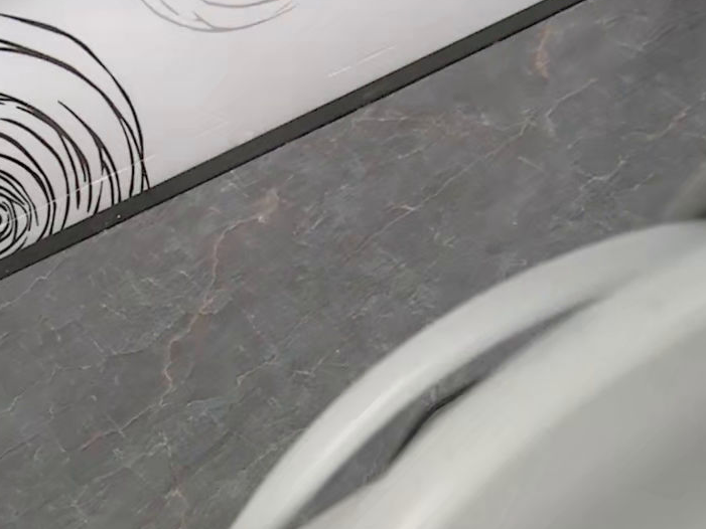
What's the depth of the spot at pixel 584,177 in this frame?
Roughly 0.595 metres from the viewpoint.
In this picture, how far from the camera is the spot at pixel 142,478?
I'd say 0.427 metres.
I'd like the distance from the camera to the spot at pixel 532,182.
Roughly 0.591 metres.
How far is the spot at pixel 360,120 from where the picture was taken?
0.632 metres or so.
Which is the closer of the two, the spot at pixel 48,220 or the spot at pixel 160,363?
Looks like the spot at pixel 160,363.
